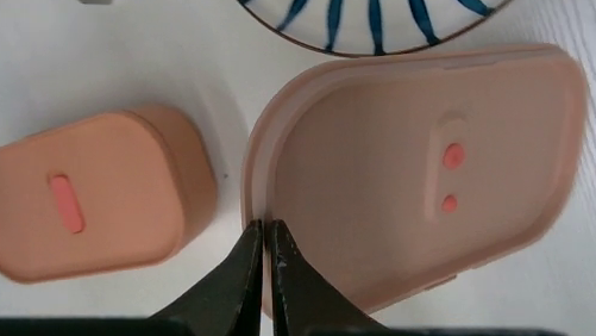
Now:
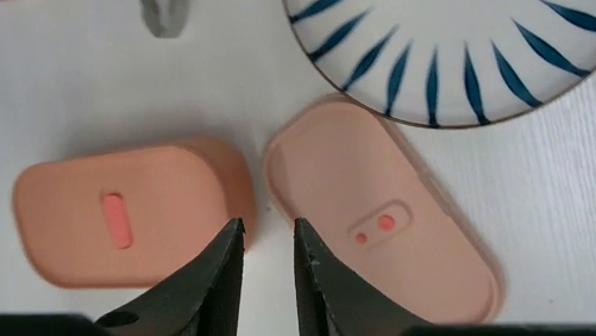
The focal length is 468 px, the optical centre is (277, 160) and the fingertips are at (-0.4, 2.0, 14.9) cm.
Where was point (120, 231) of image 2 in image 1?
[72, 215]
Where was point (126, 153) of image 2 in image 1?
[65, 128]
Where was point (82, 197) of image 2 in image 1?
[29, 182]
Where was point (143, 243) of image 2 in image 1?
[96, 225]
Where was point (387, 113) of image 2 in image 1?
[328, 49]
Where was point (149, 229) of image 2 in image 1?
[99, 209]
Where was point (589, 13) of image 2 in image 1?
out of view
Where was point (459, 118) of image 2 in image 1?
[407, 42]
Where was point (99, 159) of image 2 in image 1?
[39, 139]
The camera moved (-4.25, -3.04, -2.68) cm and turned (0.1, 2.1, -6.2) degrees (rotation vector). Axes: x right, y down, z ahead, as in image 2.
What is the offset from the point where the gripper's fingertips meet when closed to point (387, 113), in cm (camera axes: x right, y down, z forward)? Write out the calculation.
Match in image 1: (328, 49)
Lens distortion: small
Corrected for the turn = (328, 49) rotated by (-0.1, -2.1, 6.2) degrees = (322, 55)
Disparity in x = 322 - 387 = -65 px
Pixels from centre = 322 - 277 = 45 px
Depth = (focal length * move right - pixels from centre * move ahead) / disparity = (468 * (-4.25) - 45 * (-2.68)) / (-65) = (-1989 - (-120.6)) / (-65) = -1868.4 / (-65) = 28.7 cm
Right of the camera = (x - centre x) * depth / focal length = (387 - 277) * 28.7 / 468 = 6.7 cm
Down from the camera = (y - centre y) * depth / focal length = (113 - 160) * 28.7 / 468 = -2.9 cm
Offset = (right, down, depth) - fingertips = (6.7, -2.9, 28.7) - (-0.4, 2.0, 14.9) = (7.1, -4.9, 13.8) cm
Is that point where the fingertips would close? no
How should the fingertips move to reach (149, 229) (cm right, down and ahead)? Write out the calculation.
Match in image 1: (99, 209)
Lens distortion: small
Corrected for the turn = (99, 209) rotated by (-0.1, -2.1, 6.2) degrees = (75, 190)
Disparity in x = 75 - 149 = -74 px
Pixels from centre = 75 - 277 = -202 px
Depth = (focal length * move right - pixels from centre * move ahead) / disparity = (468 * (-4.25) - (-202) * (-2.68)) / (-74) = (-1989 - 541.36) / (-74) = -2530.36 / (-74) = 34.2 cm
Right of the camera = (x - centre x) * depth / focal length = (149 - 277) * 34.2 / 468 = -9.4 cm
Down from the camera = (y - centre y) * depth / focal length = (229 - 160) * 34.2 / 468 = 5.0 cm
Offset = (right, down, depth) - fingertips = (-9.4, 5.0, 34.2) - (-0.4, 2.0, 14.9) = (-9.0, 3.0, 19.3) cm
Is that point where the fingertips would close? no
